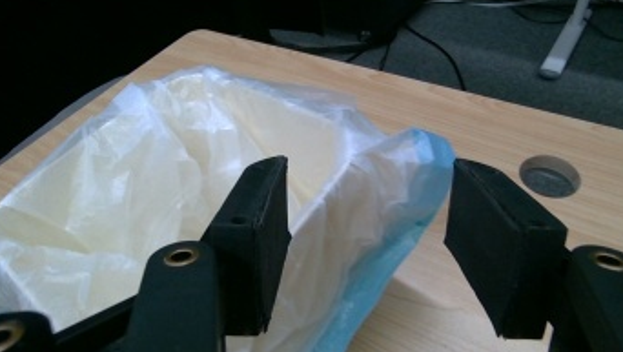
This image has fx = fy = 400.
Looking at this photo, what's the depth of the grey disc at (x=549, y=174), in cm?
34.3 cm
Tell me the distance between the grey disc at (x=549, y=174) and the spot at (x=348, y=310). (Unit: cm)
23.5 cm
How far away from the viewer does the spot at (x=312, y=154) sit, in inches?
9.3 in
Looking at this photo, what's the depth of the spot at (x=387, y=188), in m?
0.213 m
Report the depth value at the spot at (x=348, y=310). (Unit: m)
0.233 m
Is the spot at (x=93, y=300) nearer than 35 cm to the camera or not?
yes
